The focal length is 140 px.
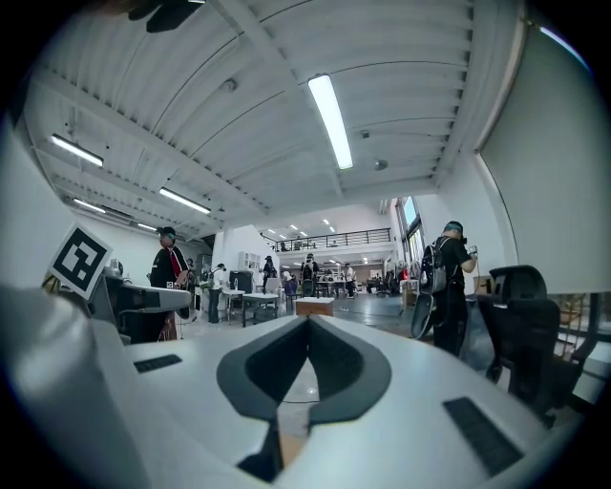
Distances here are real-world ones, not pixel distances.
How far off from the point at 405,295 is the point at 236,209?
14.105 feet

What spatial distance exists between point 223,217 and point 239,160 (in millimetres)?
2039

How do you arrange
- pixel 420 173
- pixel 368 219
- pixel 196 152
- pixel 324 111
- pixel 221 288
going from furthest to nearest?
1. pixel 368 219
2. pixel 221 288
3. pixel 420 173
4. pixel 196 152
5. pixel 324 111

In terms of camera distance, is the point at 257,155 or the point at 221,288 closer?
the point at 257,155

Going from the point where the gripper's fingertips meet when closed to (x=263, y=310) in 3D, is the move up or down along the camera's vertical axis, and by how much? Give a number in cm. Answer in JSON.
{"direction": "down", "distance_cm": 138.4}

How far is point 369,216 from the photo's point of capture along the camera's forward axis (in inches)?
180.10

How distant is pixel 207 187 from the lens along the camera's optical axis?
7.443 feet

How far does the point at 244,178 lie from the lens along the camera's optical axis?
7.256 ft

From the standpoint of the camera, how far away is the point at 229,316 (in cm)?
277.1

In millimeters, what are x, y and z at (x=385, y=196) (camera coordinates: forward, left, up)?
(2415, -1378, 881)

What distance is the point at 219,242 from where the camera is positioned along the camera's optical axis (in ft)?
12.171

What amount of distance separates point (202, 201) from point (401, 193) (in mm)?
4014

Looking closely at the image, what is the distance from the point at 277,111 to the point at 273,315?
330.6 centimetres

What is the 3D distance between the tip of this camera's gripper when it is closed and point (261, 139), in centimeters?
206.9

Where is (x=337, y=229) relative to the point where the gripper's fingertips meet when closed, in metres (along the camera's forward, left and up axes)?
(4.903, -0.963, 0.559)

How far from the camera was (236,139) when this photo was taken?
147.3 cm

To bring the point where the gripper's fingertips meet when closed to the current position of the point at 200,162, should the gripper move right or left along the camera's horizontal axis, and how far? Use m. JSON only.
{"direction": "left", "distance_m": 1.666}

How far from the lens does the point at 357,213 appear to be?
4682mm

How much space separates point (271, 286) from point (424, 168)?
406.8cm

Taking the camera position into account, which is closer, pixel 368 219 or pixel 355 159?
pixel 355 159

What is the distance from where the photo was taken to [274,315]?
2.718m

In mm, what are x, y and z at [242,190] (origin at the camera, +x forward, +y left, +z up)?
(2538, 1320, 1034)

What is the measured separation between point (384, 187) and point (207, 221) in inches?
170.20

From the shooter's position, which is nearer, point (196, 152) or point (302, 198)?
point (196, 152)

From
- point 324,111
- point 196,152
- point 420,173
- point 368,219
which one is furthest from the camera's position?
point 368,219

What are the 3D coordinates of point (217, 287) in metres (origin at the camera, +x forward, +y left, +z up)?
(2.809, 2.071, -0.977)

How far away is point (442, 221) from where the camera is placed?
2111 mm
